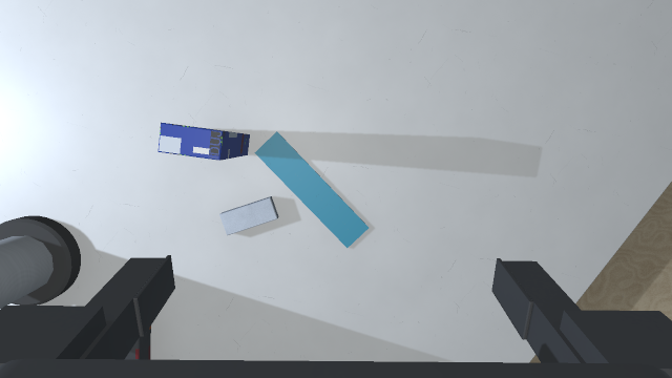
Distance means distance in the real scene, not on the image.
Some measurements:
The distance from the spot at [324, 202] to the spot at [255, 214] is 7.3 centimetres.
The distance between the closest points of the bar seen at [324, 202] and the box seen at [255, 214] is 1.9 centimetres.
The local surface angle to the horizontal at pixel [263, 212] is 0 degrees.
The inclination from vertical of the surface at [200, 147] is 90 degrees.
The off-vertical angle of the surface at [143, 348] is 2 degrees.
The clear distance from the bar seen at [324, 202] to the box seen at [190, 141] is 0.7 centimetres.
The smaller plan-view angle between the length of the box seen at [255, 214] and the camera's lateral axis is 18 degrees.
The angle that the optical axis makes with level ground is 83 degrees.
